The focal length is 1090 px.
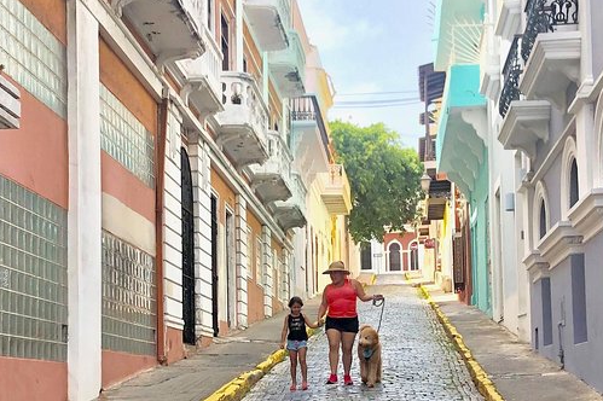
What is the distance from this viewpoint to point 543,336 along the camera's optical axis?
14.8 m

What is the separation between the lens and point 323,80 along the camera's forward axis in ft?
144

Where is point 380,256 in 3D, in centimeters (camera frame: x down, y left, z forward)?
(393, -549, 7596)

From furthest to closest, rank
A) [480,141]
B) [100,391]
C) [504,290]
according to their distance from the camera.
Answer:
1. [480,141]
2. [504,290]
3. [100,391]

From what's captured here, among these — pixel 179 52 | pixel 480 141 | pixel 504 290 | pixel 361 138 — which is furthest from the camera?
pixel 361 138

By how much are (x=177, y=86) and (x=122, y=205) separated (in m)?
3.55

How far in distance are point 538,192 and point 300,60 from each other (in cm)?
1522

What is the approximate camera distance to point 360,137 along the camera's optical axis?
174ft

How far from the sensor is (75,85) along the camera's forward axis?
1114 cm

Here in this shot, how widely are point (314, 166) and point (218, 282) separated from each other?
16202 mm

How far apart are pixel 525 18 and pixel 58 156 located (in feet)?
22.5

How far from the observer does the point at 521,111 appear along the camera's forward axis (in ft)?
45.6

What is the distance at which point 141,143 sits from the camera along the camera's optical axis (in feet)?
46.8

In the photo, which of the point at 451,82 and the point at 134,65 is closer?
the point at 134,65

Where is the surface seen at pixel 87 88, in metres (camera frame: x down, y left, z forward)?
(-1.16, 2.23, 11.41)

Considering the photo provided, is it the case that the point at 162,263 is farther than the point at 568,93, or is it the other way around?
the point at 162,263

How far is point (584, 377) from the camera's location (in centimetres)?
1162

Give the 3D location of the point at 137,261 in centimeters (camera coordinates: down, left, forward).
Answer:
(77, 207, 1375)

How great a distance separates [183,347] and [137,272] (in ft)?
8.27

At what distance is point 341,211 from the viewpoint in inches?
1852

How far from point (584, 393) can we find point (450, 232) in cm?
2965

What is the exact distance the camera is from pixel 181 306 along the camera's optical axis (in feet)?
52.6
